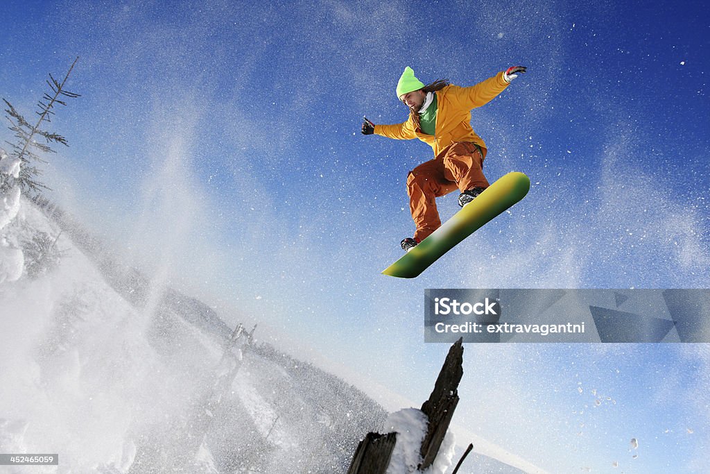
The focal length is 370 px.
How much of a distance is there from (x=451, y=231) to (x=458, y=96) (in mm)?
2066

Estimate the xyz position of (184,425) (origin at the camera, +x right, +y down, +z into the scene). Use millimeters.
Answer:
(-26673, 29433, 57906)

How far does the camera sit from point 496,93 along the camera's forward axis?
525cm

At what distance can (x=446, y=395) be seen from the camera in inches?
92.0

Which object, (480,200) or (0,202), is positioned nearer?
(480,200)

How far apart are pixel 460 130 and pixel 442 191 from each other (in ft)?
3.20

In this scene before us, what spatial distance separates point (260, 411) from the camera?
76562mm

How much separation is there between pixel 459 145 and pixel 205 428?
66.8 metres

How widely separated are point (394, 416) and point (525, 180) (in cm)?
362

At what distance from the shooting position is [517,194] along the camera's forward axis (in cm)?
480

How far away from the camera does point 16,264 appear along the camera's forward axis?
24422 mm

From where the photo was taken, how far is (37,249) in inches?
1510

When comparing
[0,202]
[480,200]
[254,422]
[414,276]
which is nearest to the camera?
[480,200]

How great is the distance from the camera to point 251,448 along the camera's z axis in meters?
66.9

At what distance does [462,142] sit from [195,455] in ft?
220

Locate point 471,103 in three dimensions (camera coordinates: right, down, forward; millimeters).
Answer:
(1719, -1981, 5492)

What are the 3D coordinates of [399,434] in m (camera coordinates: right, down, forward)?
(0.28, 1.25, 2.35)

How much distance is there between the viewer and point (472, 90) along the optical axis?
17.8 feet

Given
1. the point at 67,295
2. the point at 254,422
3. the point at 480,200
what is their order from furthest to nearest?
the point at 254,422, the point at 67,295, the point at 480,200

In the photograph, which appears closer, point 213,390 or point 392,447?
point 392,447

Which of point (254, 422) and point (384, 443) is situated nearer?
point (384, 443)

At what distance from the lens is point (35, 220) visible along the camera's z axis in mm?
58438

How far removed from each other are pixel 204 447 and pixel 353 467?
238 ft
